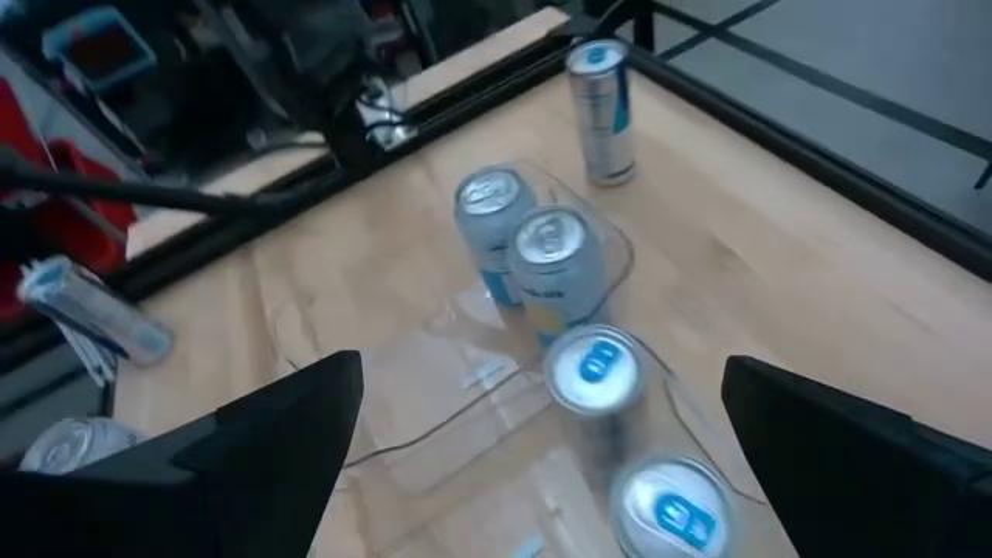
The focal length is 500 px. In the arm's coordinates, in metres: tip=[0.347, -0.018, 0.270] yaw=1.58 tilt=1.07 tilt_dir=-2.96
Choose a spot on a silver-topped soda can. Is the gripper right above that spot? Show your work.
Silver-topped soda can: at (670, 504)
Going straight down, the gripper lands at: (628, 524)
Gap right in the image ≈ 0.019 m
Gap up in the image ≈ 0.007 m
Image right, in the arm's axes = (cos(yaw), sin(yaw)) = (cos(1.58), sin(1.58)) = (-0.009, 1.000)
Image up, in the arm's axes = (-sin(yaw), cos(yaw)) = (-1.000, -0.009)
Move = gap right × image right + gap up × image up = 0.019 × (-0.009, 1.000) + 0.007 × (-1.000, -0.009) = (-0.007, 0.019) m
Goal = tip + move = (0.347, -0.018) + (-0.007, 0.019) = (0.340, 0.001) m
Length of the move = √((-0.007)² + 0.019²) = 0.02025 m
Lined up (within 0.02 m)? 0.02025 ≥ 0.02, so no
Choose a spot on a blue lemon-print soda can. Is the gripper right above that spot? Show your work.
Blue lemon-print soda can: at (594, 361)
Going straight down, the gripper lands at: (628, 524)
Gap right in the image ≈ -0.004 m
Gap up in the image ≈ 0.079 m
Image right, in the arm's axes = (cos(yaw), sin(yaw)) = (cos(1.58), sin(1.58)) = (-0.009, 1.000)
Image up, in the arm's axes = (-sin(yaw), cos(yaw)) = (-1.000, -0.009)
Move = gap right × image right + gap up × image up = -0.004 × (-0.009, 1.000) + 0.079 × (-1.000, -0.009) = (-0.079, -0.005) m
Goal = tip + move = (0.347, -0.018) + (-0.079, -0.005) = (0.268, -0.023) m
Length of the move = √((-0.079)² + (-0.005)²) = 0.079 m
Lined up (within 0.02 m)? 0.079 ≥ 0.02, so no
